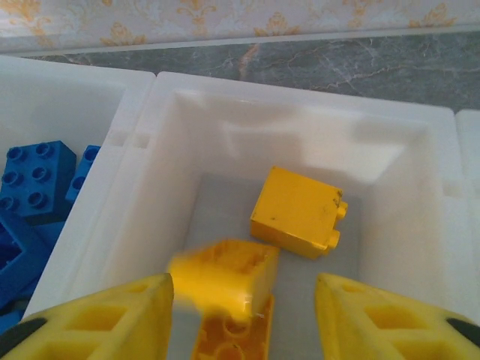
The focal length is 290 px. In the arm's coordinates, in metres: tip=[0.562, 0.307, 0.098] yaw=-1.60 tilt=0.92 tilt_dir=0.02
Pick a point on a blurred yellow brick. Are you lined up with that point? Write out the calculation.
Blurred yellow brick: pixel (225, 281)
Spot straight below the gripper: (245, 290)
Offset right in the picture ≈ -0.007 m
Offset up in the picture ≈ 0.004 m
Picture right, in the arm's axes = (cos(yaw), sin(yaw)) = (cos(-1.60), sin(-1.60)) = (-0.029, -1.000)
Picture up, in the arm's axes = (-sin(yaw), cos(yaw)) = (1.000, -0.029)
Move = offset right × picture right + offset up × picture up = -0.007 × (-0.029, -1.000) + 0.004 × (1.000, -0.029) = (0.004, 0.007) m
Goal = tip + move = (0.562, 0.307) + (0.004, 0.007) = (0.566, 0.314) m
Distance to move = √(0.004² + 0.007²) = 0.008 m
Lined up (within 0.02 m)? 0.008 < 0.02, so yes
